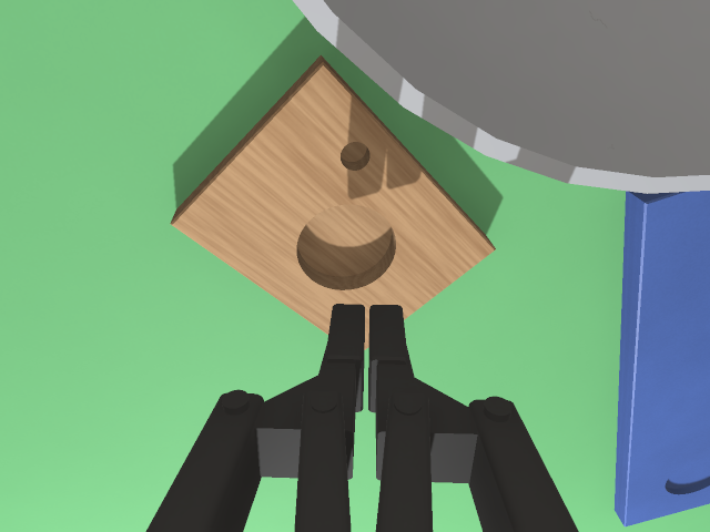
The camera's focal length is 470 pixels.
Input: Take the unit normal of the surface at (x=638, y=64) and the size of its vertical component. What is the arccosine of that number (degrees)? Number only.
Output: 47
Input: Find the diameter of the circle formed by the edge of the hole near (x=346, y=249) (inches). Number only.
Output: 1.1
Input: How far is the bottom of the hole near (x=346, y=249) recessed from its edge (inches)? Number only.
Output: 0.3
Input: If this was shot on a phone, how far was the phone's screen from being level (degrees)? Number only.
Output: 34
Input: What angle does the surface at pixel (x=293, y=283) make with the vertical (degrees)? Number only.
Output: 90
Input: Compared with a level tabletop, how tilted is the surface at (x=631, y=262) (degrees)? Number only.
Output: 90
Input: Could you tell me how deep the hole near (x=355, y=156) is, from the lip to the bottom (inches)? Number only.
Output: 0.2
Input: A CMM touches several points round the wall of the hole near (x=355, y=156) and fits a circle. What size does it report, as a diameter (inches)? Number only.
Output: 0.3
